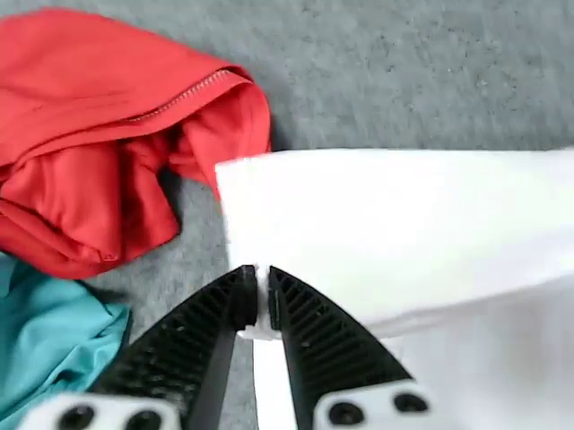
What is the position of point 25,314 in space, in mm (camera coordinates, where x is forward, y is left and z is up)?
(241, 148, -62)

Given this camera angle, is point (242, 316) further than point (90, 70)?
No

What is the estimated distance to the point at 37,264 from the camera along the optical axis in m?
0.23

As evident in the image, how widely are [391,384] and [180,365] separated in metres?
0.04

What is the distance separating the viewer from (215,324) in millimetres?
103

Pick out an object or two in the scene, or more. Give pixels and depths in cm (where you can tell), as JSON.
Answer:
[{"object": "red shirt", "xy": [82, 134], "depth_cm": 23.1}, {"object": "white shirt", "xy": [404, 225]}]

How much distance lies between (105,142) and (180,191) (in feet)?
0.17

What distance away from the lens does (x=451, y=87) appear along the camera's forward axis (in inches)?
9.39

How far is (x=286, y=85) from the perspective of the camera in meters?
0.25

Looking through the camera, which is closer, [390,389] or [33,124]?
[390,389]

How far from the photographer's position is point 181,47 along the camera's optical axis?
0.809 ft

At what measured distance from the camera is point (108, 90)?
245mm

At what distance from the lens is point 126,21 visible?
0.28 meters

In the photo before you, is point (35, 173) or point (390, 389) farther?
point (35, 173)

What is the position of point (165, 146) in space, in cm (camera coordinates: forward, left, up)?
(25.2, 6.8, 4.0)

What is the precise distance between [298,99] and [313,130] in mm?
21

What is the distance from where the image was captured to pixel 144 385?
0.08 meters

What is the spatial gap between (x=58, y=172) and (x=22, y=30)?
4.22 inches
